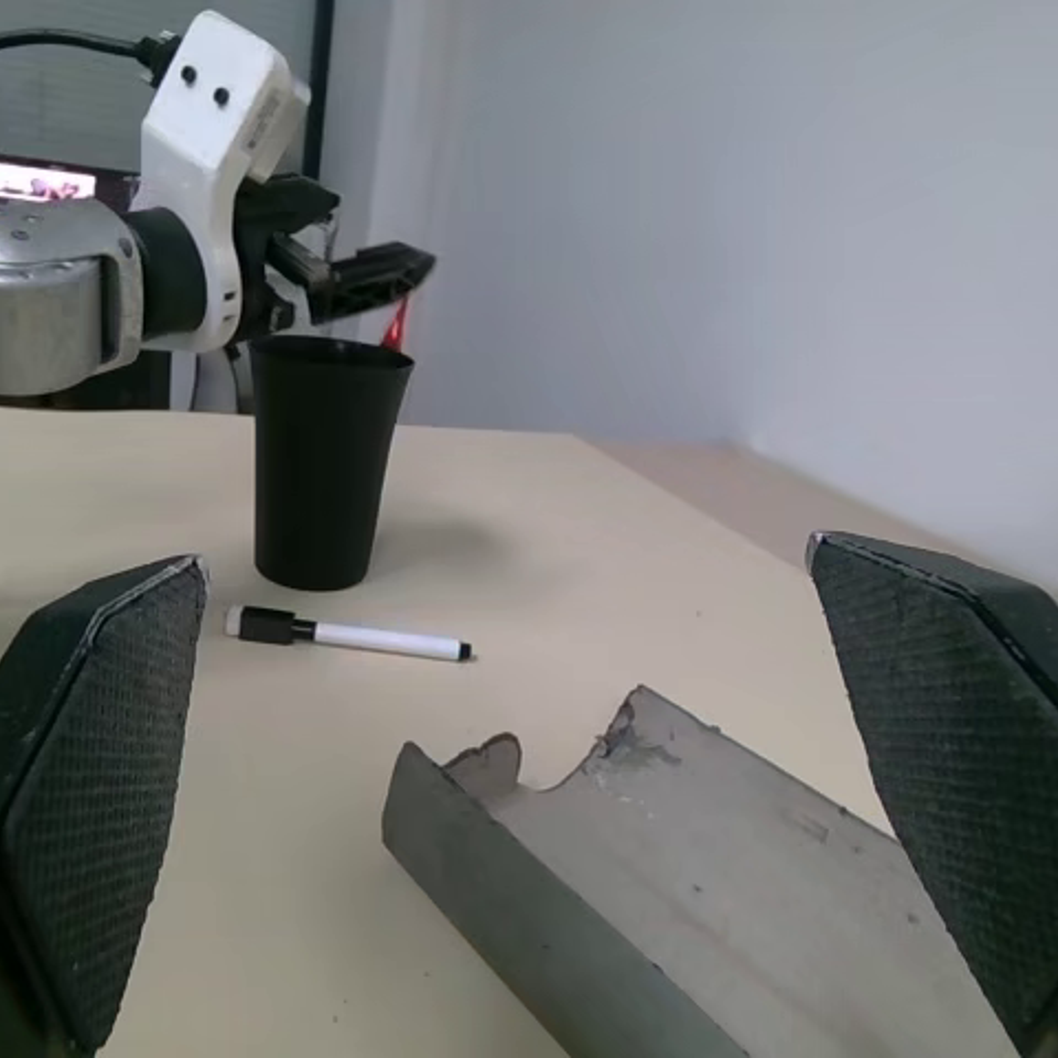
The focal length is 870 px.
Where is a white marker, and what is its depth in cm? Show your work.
Pixel: (247, 622)
Edge pixels: (225, 619), (472, 655)
Size in pixels = sqrt((472 - 225)**2 + (655 - 619)**2) = 250 px
True size ~ 11.0 cm
Distance = focal length * true size / size in pixels = 870 * 11.0 / 250 = 38.3 cm
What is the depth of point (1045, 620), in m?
0.071
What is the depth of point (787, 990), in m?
0.237
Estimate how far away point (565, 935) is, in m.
0.213
